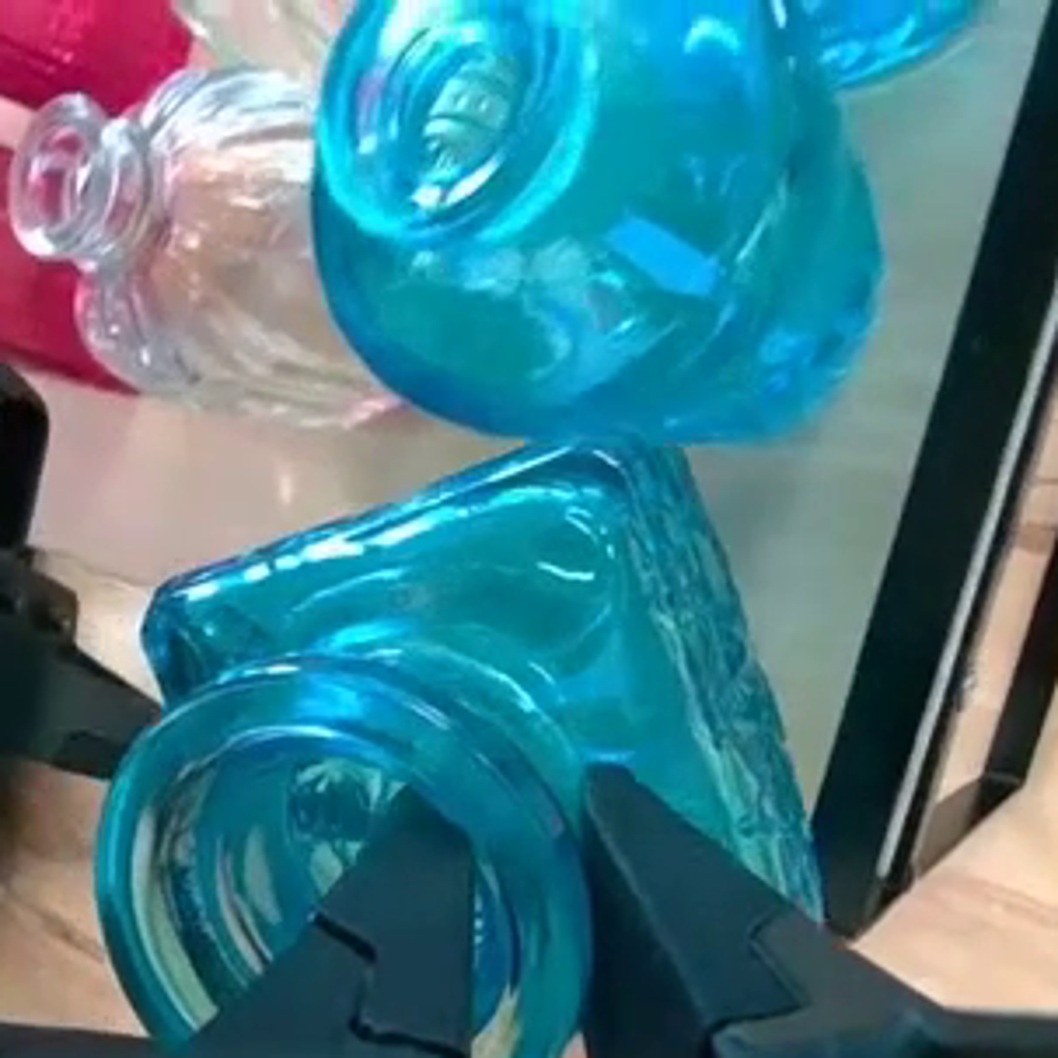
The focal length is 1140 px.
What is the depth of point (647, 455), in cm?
12.2
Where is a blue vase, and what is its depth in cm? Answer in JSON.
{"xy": [473, 644], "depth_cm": 11.5}
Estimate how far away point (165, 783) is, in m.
0.106
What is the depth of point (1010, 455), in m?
0.155
